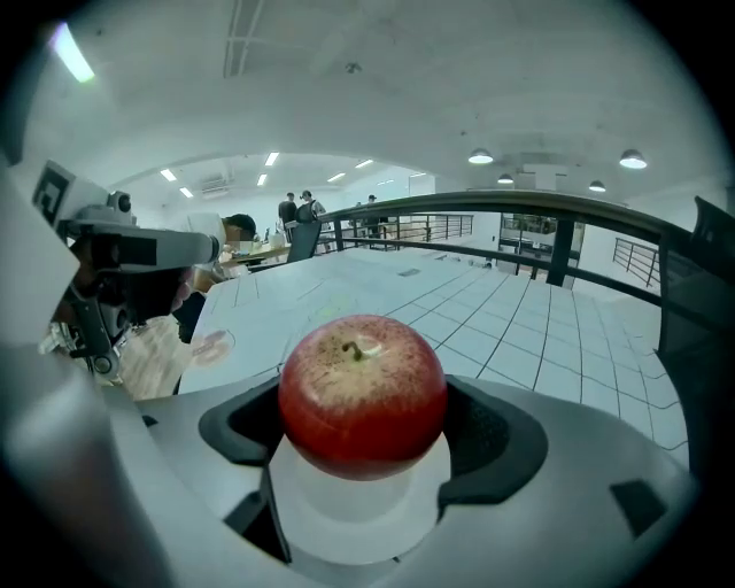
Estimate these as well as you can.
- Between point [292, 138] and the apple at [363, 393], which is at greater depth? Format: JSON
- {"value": "point [292, 138]"}
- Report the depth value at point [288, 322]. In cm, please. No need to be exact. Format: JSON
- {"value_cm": 32}
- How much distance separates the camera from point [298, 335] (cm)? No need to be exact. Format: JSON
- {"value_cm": 28}
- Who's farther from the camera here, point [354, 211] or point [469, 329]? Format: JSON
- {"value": "point [354, 211]"}
